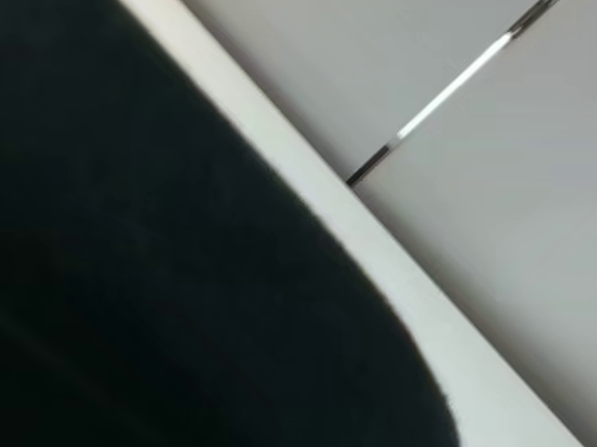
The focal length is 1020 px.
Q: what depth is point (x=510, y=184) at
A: Point (x=510, y=184) sits about 690 mm away.
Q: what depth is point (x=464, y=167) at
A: Point (x=464, y=167) sits about 704 mm away.
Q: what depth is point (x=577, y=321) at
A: Point (x=577, y=321) sits about 725 mm away.
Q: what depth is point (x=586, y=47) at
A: Point (x=586, y=47) sits about 593 mm away.
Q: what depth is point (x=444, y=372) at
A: Point (x=444, y=372) sits about 718 mm away.
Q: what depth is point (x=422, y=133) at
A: Point (x=422, y=133) sits about 708 mm away.
